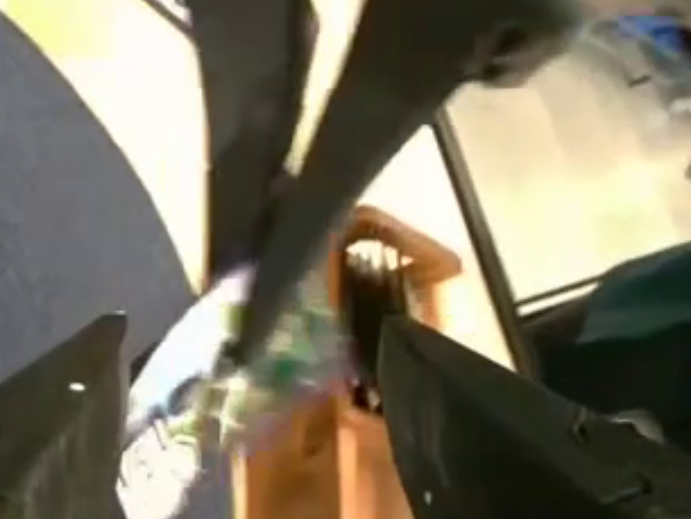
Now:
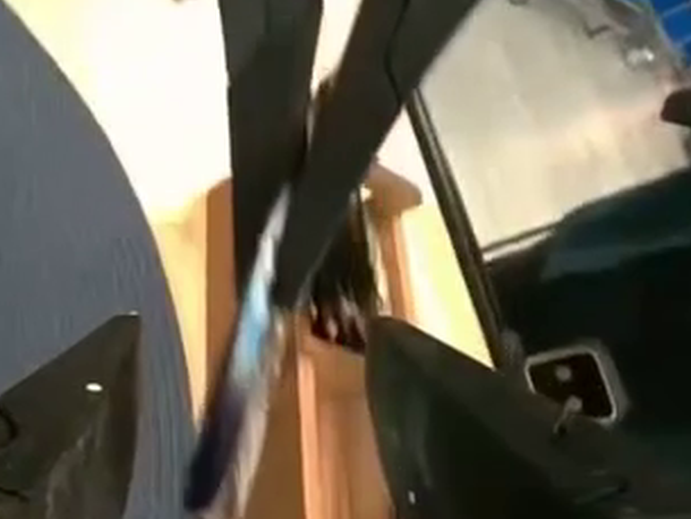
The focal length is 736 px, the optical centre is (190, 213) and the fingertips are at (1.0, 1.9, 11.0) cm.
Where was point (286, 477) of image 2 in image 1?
out of view
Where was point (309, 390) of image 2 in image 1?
[350, 465]
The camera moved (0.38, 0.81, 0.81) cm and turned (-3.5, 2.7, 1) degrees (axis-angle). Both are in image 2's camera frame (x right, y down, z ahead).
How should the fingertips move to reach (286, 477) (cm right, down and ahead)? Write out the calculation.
Match in image 1: out of view, so can't triangulate
Depth by eye ≈ 24.2 cm
Right of the camera = (x − centre x) × depth ÷ focal length = (286 − 190) × 24.2 ÷ 736 = 3.2 cm
Down from the camera = (y − centre y) × depth ÷ focal length = (477 − 213) × 24.2 ÷ 736 = 8.7 cm
Offset = (right, down, depth) − fingertips = (3.2, 8.7, 24.2) − (1.0, 1.9, 11.0) = (2.2, 6.8, 13.2) cm
Between the fingers? no
